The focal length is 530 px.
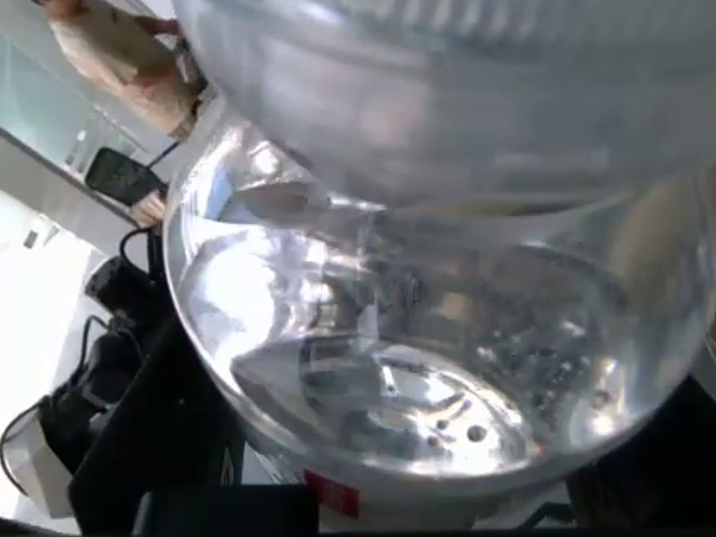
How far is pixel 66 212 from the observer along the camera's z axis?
2160 mm

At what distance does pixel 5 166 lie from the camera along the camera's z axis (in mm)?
1964

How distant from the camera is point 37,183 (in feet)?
6.69

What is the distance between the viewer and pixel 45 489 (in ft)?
2.21

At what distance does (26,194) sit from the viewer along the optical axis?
206.3cm

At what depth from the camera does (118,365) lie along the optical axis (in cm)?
65.8

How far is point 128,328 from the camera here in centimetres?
65.4
